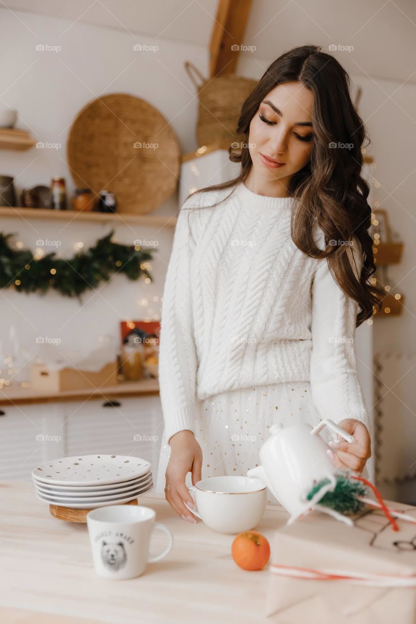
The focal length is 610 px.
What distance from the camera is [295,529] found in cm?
62

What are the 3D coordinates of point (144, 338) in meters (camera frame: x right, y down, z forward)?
(-0.34, 0.14, 3.26)

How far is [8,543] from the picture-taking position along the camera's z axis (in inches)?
34.5

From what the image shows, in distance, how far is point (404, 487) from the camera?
12.0ft

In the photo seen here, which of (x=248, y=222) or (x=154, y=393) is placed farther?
(x=154, y=393)

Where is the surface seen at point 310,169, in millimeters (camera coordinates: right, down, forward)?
(240, -333, 1417)

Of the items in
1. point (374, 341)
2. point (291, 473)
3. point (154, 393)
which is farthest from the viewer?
point (374, 341)

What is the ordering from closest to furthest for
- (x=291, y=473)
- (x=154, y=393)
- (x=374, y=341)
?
(x=291, y=473) → (x=154, y=393) → (x=374, y=341)

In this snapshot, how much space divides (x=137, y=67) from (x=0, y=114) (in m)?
0.85

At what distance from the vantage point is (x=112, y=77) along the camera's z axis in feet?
10.7

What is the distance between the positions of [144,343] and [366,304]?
6.48 ft

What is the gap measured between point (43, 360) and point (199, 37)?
197cm

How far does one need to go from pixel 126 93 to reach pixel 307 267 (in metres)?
2.27

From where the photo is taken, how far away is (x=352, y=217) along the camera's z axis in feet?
4.56

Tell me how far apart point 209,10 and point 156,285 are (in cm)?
151

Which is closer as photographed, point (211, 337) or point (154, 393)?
point (211, 337)

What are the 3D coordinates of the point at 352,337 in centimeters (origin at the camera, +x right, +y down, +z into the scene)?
(33, 6, 137)

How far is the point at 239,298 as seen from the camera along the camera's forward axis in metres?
1.38

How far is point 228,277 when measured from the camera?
1401mm

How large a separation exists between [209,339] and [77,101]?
2269 mm

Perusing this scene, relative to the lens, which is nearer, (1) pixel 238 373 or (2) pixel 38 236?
(1) pixel 238 373

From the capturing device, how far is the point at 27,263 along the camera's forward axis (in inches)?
117

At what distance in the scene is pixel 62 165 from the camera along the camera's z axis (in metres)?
3.16
